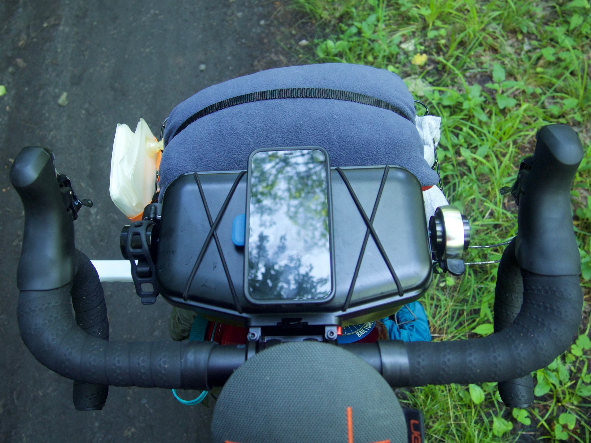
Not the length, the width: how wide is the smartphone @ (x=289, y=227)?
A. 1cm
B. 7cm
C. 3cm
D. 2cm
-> B. 7cm
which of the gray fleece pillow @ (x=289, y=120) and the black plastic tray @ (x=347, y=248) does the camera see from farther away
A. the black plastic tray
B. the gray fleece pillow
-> B. the gray fleece pillow
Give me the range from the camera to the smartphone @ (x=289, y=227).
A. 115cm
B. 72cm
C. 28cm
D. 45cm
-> D. 45cm
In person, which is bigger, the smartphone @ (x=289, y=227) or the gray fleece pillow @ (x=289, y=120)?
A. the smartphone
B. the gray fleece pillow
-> B. the gray fleece pillow
